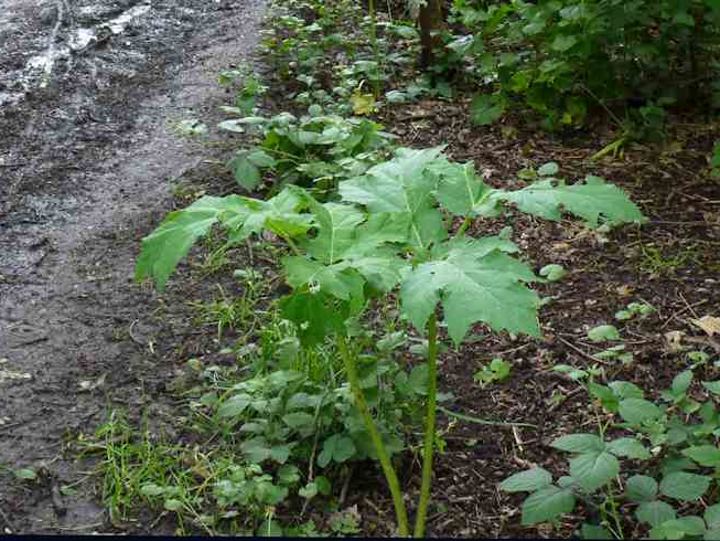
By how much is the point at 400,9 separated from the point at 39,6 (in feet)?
8.45

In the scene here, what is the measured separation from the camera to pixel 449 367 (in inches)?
121

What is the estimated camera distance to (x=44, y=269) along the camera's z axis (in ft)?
12.2

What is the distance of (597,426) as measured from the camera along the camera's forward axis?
9.06 ft

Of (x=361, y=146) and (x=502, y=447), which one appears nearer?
(x=502, y=447)

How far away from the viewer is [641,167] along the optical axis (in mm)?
4247

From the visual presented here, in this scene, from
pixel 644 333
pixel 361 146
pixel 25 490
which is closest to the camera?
pixel 25 490

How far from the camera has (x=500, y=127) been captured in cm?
471

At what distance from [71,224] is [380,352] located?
5.94 feet

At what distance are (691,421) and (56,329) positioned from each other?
88.2 inches

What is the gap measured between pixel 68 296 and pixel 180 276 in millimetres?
435

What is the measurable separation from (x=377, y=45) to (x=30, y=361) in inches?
127

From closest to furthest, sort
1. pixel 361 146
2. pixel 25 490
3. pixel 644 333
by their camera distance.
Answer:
pixel 25 490, pixel 644 333, pixel 361 146

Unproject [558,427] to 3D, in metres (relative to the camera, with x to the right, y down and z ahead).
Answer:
(0.62, 0.49, 2.78)

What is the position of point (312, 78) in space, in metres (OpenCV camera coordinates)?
(-0.26, -1.03, 4.85)

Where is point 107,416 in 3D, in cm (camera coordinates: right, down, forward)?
(-82, 47, 293)

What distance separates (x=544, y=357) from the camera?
3105 mm

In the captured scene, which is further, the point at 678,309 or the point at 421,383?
the point at 678,309

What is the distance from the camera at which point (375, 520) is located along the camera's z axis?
2.50m

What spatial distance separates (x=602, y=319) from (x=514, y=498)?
3.16ft

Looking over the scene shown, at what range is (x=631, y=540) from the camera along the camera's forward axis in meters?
2.26

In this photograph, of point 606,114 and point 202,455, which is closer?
point 202,455

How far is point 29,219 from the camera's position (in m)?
4.05
